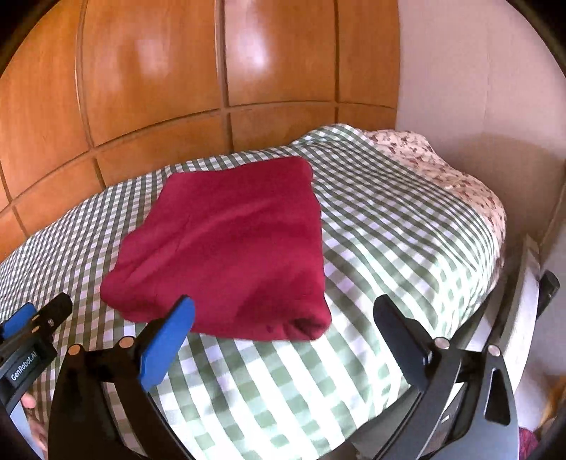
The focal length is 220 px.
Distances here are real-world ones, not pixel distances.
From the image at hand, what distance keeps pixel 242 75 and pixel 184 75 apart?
0.156 metres

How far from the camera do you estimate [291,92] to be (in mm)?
539

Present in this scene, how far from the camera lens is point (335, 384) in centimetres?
13.8

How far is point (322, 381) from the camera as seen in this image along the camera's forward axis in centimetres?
13.8

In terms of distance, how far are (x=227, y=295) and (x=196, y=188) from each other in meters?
0.164

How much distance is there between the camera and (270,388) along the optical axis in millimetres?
133

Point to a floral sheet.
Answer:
(442,166)

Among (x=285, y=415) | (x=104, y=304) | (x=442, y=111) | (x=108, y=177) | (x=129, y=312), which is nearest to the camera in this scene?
(x=285, y=415)

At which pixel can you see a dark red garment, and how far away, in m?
(230,248), 0.177 m

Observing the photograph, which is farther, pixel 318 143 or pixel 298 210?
pixel 318 143

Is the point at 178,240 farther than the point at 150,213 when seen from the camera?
No

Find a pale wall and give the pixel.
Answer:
[478,88]

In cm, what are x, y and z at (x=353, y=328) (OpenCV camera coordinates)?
(6.0, 7.7, 16.9)

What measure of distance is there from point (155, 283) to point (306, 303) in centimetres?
11.7

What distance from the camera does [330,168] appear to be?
47.0 centimetres

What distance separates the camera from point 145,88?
366mm

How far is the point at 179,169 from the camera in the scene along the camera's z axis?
444mm

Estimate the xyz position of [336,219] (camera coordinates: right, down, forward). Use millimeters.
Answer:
(76, -27, 304)

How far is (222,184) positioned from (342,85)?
60.7 centimetres

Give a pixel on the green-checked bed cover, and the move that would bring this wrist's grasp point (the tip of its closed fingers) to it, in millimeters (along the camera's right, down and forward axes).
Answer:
(382,226), offset (139, -53, 157)

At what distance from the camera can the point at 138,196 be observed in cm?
37.8
